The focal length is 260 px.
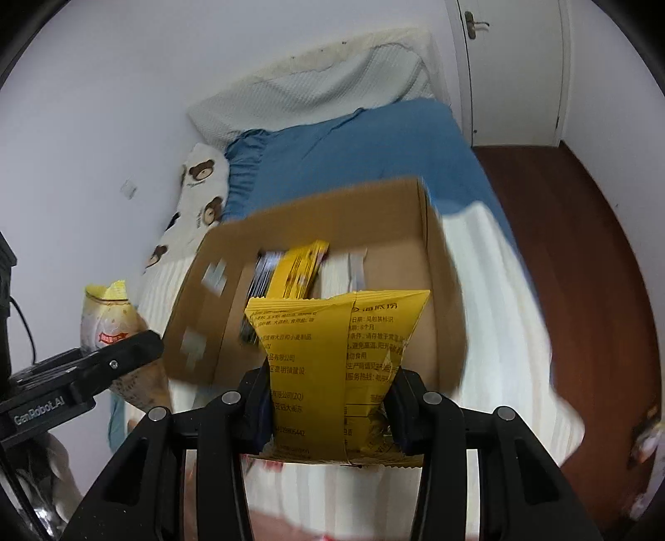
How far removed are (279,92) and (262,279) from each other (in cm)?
128.9

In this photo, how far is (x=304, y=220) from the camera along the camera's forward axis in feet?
1.108

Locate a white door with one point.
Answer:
(511,70)

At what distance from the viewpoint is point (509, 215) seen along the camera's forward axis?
1077 millimetres

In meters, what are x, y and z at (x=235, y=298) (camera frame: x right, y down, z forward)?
(-0.149, 0.025, 0.391)

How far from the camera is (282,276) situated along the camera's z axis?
33.2cm

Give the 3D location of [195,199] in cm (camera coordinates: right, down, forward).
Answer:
(-66.2, -41.3, 109.7)

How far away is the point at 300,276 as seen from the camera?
12.72 inches

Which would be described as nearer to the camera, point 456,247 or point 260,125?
point 456,247

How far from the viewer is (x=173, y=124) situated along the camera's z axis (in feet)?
3.565

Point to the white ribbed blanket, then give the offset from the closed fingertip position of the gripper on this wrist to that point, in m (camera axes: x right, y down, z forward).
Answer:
[498, 292], offset (0.198, -0.026, 0.125)

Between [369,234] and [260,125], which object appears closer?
[369,234]

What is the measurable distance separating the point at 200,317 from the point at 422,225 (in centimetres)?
32.9

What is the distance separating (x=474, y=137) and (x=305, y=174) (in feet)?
3.970

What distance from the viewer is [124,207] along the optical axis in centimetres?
86.2

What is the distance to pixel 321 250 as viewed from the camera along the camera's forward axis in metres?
0.346

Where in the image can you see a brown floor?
[581, 233]

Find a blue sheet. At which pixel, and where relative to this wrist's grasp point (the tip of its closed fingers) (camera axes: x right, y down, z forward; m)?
[365,145], offset (0.154, -0.626, 0.850)

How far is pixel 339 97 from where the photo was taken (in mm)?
1110

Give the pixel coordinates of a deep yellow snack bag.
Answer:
(332, 353)

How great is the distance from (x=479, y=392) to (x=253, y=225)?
35.6 cm

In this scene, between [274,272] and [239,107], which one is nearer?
[274,272]
